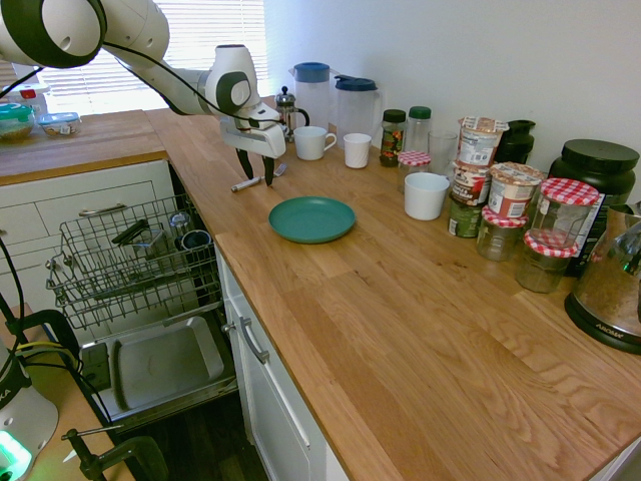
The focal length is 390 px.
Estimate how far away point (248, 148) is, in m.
0.996
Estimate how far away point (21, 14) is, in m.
0.411
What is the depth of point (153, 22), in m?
0.592
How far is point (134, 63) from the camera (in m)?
0.633
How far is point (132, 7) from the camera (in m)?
0.556
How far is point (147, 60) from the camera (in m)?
0.628
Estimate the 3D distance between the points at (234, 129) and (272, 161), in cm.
12.6
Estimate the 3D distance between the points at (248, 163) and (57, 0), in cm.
64.8
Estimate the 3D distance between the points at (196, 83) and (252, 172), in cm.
32.0
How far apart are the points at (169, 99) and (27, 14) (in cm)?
42.7
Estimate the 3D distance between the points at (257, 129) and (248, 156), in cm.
14.8
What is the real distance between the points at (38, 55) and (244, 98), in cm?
44.1
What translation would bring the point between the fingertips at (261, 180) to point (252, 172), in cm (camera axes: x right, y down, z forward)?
-2.7, -2.5, 1.3
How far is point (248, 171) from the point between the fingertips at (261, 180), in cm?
4.4
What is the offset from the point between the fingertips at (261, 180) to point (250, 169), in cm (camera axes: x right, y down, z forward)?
-3.1, -3.1, 0.3
